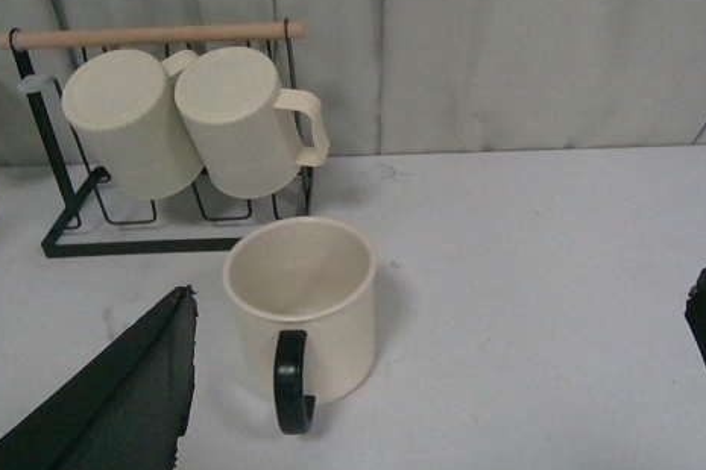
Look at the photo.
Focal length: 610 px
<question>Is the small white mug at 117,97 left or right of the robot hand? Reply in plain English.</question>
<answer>Left, I think.</answer>
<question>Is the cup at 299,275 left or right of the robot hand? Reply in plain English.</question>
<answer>Left, I think.</answer>
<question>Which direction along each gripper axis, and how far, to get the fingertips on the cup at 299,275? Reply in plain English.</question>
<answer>It's 5.9 cm to the left, 22.4 cm down and 25.7 cm forward in the gripper's frame.</answer>
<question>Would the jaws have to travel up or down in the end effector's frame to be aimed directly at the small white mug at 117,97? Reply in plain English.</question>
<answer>It's down.</answer>
